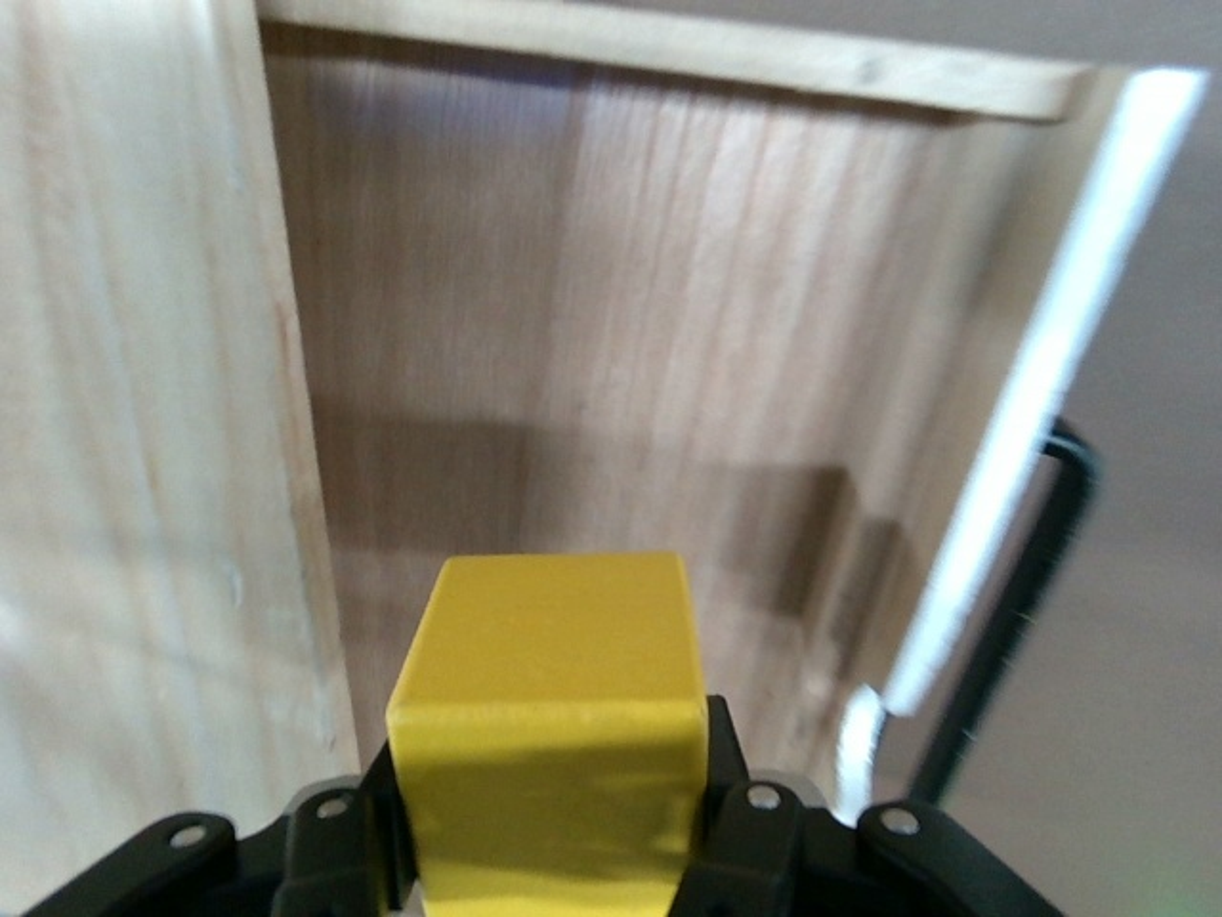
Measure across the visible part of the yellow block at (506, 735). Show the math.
True size ≈ 4.9 cm
Opposite edges: (388, 735), (707, 735)
Size in pixels = 707 − 388 = 319 px
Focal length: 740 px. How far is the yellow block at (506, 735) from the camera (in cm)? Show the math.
Distance = focal length × true size / size in pixels = 740 × 4.9 / 319 = 11.4 cm
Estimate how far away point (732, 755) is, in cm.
13.0
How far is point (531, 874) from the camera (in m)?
0.124
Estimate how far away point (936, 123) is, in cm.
20.8
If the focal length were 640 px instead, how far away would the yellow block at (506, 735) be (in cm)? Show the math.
Distance = focal length × true size / size in pixels = 640 × 4.9 / 319 = 9.8 cm
